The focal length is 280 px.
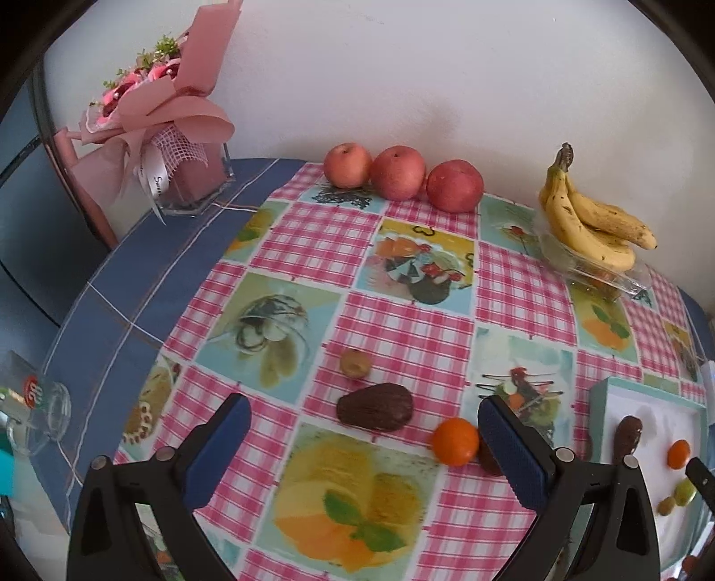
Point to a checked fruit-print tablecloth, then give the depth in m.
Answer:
(402, 322), 0.249 m

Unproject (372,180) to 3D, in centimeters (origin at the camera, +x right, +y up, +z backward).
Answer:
(1.4, 18.4, -34.6)

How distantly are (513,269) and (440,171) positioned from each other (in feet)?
0.502

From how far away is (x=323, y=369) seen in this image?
227mm

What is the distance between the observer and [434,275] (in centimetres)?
27.4

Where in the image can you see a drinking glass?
(43, 418)

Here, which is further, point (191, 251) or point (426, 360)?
point (191, 251)

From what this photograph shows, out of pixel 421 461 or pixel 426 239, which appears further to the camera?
pixel 426 239

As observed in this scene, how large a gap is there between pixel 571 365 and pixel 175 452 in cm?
31.0

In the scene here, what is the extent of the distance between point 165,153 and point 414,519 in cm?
45.7

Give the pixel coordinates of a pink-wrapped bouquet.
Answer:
(154, 112)

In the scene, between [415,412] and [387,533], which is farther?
[415,412]

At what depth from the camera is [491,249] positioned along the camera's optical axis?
12.00 inches

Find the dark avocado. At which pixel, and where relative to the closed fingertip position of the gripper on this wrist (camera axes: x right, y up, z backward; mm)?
[374,407], offset (9, -29, -52)

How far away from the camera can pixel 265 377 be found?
0.222 metres

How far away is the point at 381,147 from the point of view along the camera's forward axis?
1.248ft

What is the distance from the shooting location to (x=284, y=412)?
0.677 ft

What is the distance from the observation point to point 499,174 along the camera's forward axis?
346 mm

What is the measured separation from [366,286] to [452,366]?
11.2 cm

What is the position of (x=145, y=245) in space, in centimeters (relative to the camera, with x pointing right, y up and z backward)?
(-34.6, 11.1, -32.9)

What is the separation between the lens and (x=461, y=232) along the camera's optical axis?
32.2 centimetres
